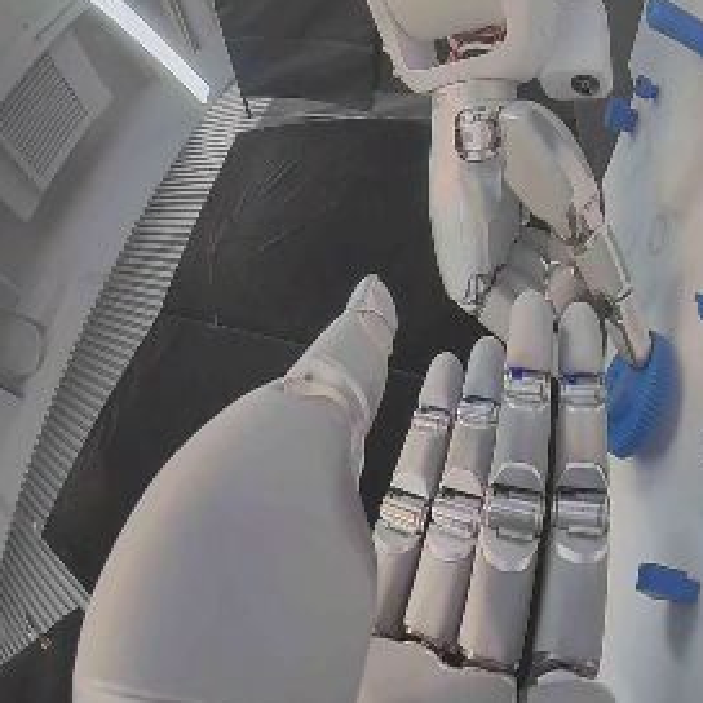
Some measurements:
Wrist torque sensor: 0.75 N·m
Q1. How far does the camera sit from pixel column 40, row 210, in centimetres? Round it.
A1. 182

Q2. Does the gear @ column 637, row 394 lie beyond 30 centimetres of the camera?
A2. No

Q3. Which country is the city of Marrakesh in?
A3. Marrakesh is in Morocco.

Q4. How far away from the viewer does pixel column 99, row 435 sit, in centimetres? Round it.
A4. 103

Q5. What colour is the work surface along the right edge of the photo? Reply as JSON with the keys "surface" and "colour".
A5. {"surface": "work surface", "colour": "white"}

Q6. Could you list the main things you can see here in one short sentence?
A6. I can see two pale robotic hands, a blue toothed wheel, several other blue pieces, a white surface and dark panels.

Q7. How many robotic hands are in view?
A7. Two hands.

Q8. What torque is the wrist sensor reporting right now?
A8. The wrist sensor is reporting a torque of 0.75 N·m.

